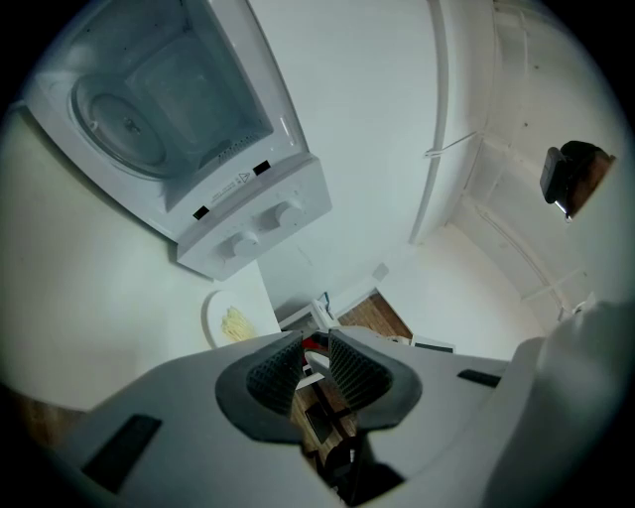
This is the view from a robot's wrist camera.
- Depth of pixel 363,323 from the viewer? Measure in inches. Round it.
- 74 inches.
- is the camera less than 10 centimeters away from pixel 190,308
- No.
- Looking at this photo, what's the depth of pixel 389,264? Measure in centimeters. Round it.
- 187 centimeters.
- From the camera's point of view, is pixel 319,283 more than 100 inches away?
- No.
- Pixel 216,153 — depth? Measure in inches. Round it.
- 8 inches.
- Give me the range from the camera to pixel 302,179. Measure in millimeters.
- 183 millimeters.
